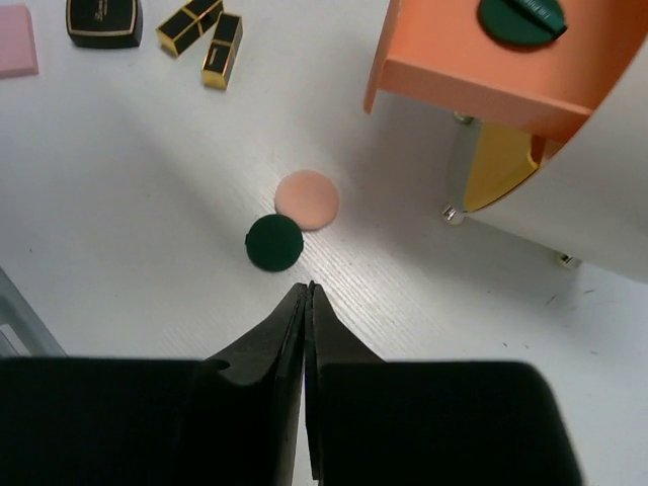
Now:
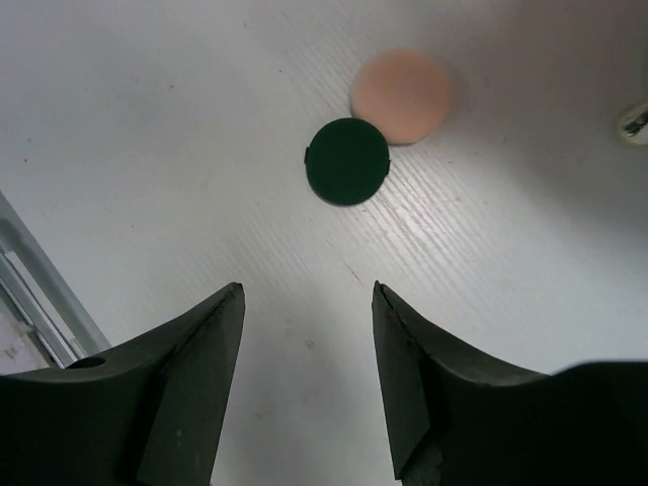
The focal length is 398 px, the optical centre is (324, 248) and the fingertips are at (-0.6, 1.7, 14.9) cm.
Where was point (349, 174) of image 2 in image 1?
[277, 250]
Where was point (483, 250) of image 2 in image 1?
[370, 297]
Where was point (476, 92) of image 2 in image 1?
[355, 196]
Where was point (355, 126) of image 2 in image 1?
[278, 218]
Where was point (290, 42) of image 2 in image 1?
[233, 166]
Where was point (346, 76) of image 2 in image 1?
[271, 187]
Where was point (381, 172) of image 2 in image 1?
[297, 248]
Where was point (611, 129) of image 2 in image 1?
[439, 216]
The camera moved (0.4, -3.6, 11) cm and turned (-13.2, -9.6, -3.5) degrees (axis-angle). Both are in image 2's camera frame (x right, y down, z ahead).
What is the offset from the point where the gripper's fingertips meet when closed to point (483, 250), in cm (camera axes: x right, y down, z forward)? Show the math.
Same point in image 1: (370, 297)
Lens distortion: small
With the camera's turn undone = (370, 297) rotated by (13.2, 9.6, 3.5) degrees = (439, 210)
Shift in x = 439 - 483 = -44 px
Pixels from centre = 439 - 324 = 115 px
Depth = (focal length · move right - pixels from centre · move ahead) / shift = (398 · 0.4 - 115 · 11) / (-44) = (159.2 - 1265) / (-44) = -1105.8 / (-44) = 25.1 cm
Right of the camera = (x - centre x) · depth / focal length = (483 - 324) · 25.1 / 398 = 10.0 cm
Down from the camera = (y - centre y) · depth / focal length = (250 - 248) · 25.1 / 398 = 0.1 cm
From the fingertips = (right, down, depth) - fingertips = (10.0, 0.1, 25.1) - (-0.6, 1.7, 14.9) = (10.6, -1.6, 10.2) cm
Between the fingers? no
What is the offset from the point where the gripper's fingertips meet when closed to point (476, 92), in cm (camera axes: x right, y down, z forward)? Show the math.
Same point in image 1: (355, 196)
Lens distortion: small
With the camera's turn undone = (355, 196) rotated by (13.2, 9.6, 3.5) degrees = (434, 99)
Shift in x = 434 - 476 = -42 px
Pixels from centre = 434 - 324 = 110 px
Depth = (focal length · move right - pixels from centre · move ahead) / shift = (398 · 0.4 - 110 · 11) / (-42) = (159.2 - 1210) / (-42) = -1050.8 / (-42) = 25.0 cm
Right of the camera ≈ 9.7 cm
Down from the camera ≈ -9.9 cm
From the fingertips = (right, down, depth) - fingertips = (9.7, -9.9, 25.0) - (-0.6, 1.7, 14.9) = (10.3, -11.6, 10.1) cm
Between the fingers? no
